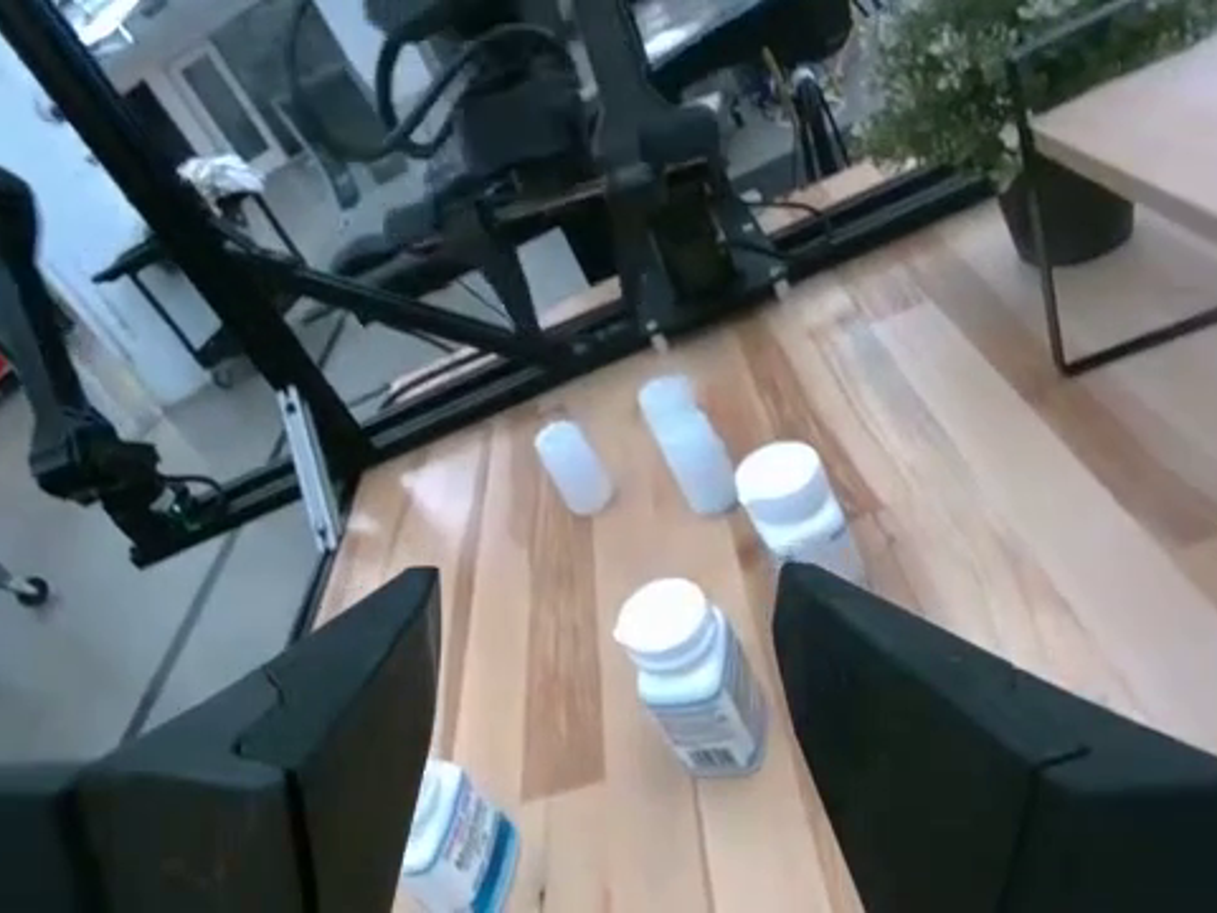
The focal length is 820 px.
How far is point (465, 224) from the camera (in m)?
0.447
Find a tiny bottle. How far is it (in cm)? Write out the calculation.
Location: (782, 480)
Opposite edges: (761, 537), (837, 503)
Span in the image = √((837 − 761)² + (537 − 503)²) = 83 px
Real span ≈ 3.8 cm
Distance from the camera = focal length × real span ÷ span in the image = 820 × 3.8 ÷ 83 = 37.5 cm
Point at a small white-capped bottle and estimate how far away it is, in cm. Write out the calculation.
Location: (703, 698)
Opposite edges: (653, 581), (732, 773)
Span in the image = √((732 − 653)² + (773 − 581)²) = 208 px
Real span ≈ 9.3 cm
Distance from the camera = focal length × real span ÷ span in the image = 820 × 9.3 ÷ 208 = 36.7 cm
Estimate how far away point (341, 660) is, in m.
0.077
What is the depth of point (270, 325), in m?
0.726
